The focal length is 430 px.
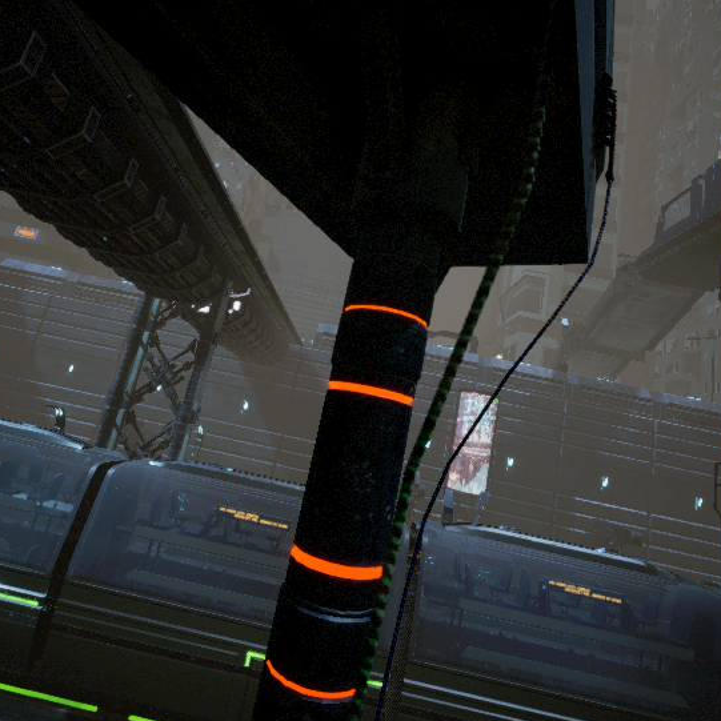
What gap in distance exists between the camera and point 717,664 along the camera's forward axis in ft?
37.2

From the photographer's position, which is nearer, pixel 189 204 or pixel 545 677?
pixel 189 204

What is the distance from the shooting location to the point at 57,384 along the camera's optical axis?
93.8ft

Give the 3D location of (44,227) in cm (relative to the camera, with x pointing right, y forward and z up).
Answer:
(-3094, 4033, 1315)

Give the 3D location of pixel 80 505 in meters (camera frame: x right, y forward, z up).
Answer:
(-7.09, 10.80, -3.63)

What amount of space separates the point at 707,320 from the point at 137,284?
58728 mm

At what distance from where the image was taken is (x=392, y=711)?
10729 mm

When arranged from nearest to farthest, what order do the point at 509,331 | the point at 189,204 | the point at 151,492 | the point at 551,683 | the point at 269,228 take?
the point at 189,204
the point at 551,683
the point at 151,492
the point at 269,228
the point at 509,331

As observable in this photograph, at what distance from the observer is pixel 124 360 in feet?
49.6

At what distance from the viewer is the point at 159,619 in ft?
33.6

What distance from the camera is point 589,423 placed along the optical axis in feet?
94.8

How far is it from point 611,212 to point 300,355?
43054 mm

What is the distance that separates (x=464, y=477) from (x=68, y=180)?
2610 cm

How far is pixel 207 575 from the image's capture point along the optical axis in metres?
12.1

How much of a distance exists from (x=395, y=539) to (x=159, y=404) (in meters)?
31.0

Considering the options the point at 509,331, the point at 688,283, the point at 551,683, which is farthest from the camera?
the point at 509,331

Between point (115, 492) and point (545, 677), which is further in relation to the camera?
point (545, 677)

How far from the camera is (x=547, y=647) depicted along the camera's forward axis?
12.8m

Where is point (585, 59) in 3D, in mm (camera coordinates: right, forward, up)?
(736, 1366, 990)

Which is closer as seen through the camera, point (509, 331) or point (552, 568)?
point (552, 568)

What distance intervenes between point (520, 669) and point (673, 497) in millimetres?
24375

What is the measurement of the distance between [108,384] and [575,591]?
94.1 feet

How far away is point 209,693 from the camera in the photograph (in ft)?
33.2
